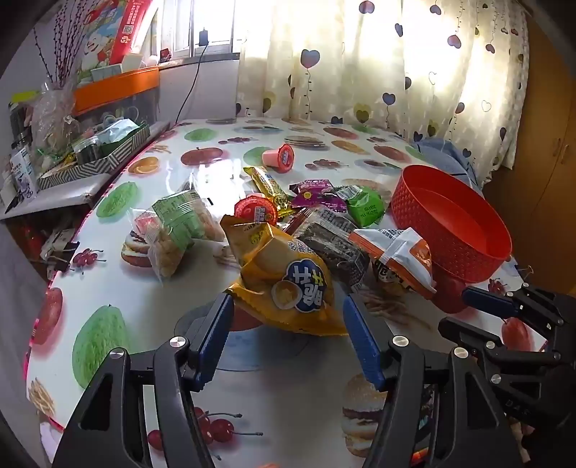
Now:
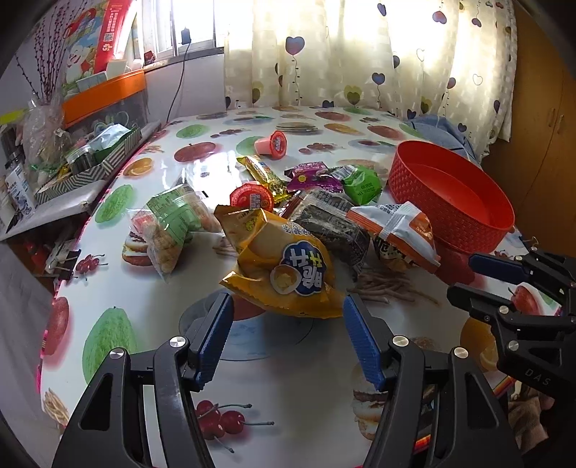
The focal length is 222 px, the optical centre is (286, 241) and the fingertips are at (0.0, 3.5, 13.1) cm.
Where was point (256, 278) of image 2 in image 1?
[258, 292]
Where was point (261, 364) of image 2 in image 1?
[255, 376]
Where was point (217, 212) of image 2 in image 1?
[224, 222]
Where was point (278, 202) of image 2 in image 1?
[282, 217]
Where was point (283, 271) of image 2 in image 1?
[285, 287]
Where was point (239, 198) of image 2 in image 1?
[244, 209]
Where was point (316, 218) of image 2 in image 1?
[319, 237]
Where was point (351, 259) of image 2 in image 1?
[349, 280]
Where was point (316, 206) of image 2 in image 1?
[320, 224]
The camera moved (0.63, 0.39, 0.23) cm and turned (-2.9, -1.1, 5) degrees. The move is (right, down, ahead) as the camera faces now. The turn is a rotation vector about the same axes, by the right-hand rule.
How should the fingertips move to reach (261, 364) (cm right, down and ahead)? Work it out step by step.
Match in image 1: (255, 376)
Lens distortion: noticeable, but triangulation still works here
Corrected for the turn = (255, 376) rotated by (2.9, 1.1, -5) degrees = (271, 363)
Disparity in x = 271 − 261 = 10 px
Pixels from centre = 271 − 286 = -15 px
Depth = (focal length × move right − pixels from centre × move ahead) / disparity = (222 × 0.63 − (-15) × 0.23) / 10 = (139.86 − (-3.45)) / 10 = 143.31 / 10 = 14.3 cm
Right of the camera ≈ -1.8 cm
Down from the camera ≈ 8.9 cm
Offset = (right, down, depth) − fingertips = (-1.8, 8.9, 14.3) − (0.0, 3.5, 13.1) = (-1.8, 5.4, 1.2) cm
Between the fingers? no
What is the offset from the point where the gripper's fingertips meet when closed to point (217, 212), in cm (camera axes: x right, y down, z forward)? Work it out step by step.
Match in image 1: (224, 222)
Lens distortion: small
Corrected for the turn = (224, 222) rotated by (2.9, 1.1, -5) degrees = (226, 216)
Disparity in x = 226 − 217 = 9 px, too small to triangulate
Depth ≈ 16.2 cm
Right of the camera ≈ -5.2 cm
Down from the camera ≈ -2.2 cm
Offset = (right, down, depth) − fingertips = (-5.2, -2.2, 16.2) − (0.0, 3.5, 13.1) = (-5.2, -5.7, 3.1) cm
Between the fingers? no
